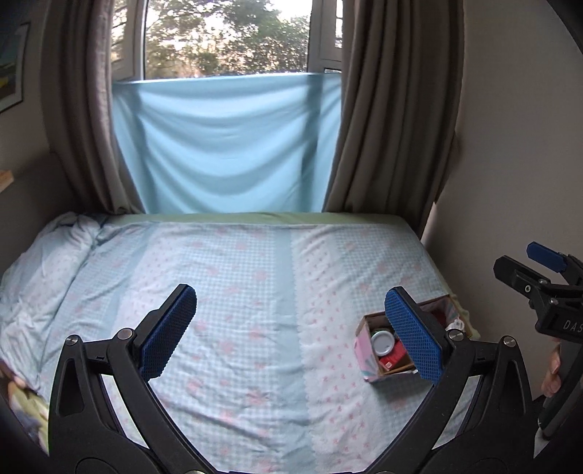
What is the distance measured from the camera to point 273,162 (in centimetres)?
112.3

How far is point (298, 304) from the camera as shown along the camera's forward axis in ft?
2.159

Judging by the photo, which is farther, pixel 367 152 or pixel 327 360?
pixel 367 152

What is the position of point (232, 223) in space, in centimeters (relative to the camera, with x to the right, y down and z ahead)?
(-25.4, 0.2, 93.9)

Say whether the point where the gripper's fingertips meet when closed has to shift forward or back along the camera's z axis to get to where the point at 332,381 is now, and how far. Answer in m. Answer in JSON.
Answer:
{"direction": "forward", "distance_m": 0.331}

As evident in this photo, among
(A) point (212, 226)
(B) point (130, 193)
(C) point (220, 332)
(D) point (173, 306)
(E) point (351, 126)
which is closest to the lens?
(D) point (173, 306)

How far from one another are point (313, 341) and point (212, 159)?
0.966 metres

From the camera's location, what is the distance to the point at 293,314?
2.068 feet

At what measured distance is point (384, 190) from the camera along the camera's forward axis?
103.8 centimetres

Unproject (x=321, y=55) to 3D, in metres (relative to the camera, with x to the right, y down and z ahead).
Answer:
(0.137, -0.777, 0.826)

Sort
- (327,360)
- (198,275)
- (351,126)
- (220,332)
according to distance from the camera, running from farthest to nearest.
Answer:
1. (351,126)
2. (198,275)
3. (220,332)
4. (327,360)

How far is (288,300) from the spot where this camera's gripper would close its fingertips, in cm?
57.6

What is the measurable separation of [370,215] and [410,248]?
0.278m

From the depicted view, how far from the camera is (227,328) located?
57.4 cm

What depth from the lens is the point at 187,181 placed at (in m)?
1.139

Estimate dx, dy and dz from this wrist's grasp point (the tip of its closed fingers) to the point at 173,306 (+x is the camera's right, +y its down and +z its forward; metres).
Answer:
(-0.053, 0.003, -0.044)

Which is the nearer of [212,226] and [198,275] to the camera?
[198,275]

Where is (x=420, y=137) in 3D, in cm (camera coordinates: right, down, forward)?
(59.8, -40.1, 86.9)

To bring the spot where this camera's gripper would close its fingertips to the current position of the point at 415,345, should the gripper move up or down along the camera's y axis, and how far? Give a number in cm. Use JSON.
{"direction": "down", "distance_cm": 1.8}

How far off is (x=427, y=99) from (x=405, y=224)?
0.608 metres

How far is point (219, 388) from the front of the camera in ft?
1.392

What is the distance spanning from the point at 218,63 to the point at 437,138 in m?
1.086

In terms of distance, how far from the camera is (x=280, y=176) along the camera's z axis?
117.3 centimetres

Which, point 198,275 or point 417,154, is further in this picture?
point 417,154

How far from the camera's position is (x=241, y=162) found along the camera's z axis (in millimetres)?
1109

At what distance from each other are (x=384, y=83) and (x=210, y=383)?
1.147m

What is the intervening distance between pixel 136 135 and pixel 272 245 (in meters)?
0.957
